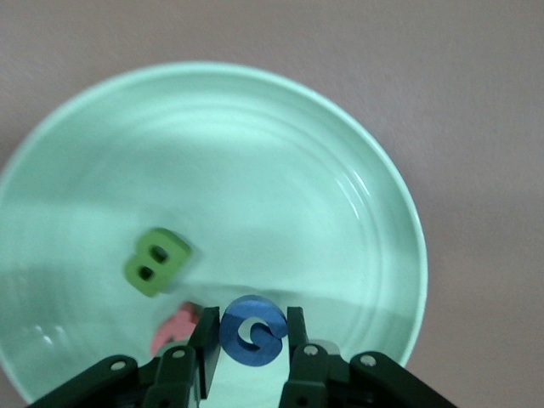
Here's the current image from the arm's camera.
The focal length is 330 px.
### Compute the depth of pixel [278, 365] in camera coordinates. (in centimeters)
Roughly 17.5 cm

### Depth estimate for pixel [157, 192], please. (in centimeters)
Roughly 15.8 cm

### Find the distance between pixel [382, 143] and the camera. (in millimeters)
Roughly 162 mm

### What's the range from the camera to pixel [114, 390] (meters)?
Roughly 0.100 m

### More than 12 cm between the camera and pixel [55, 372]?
Yes

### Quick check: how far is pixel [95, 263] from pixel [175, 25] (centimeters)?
Roughly 12.0 cm

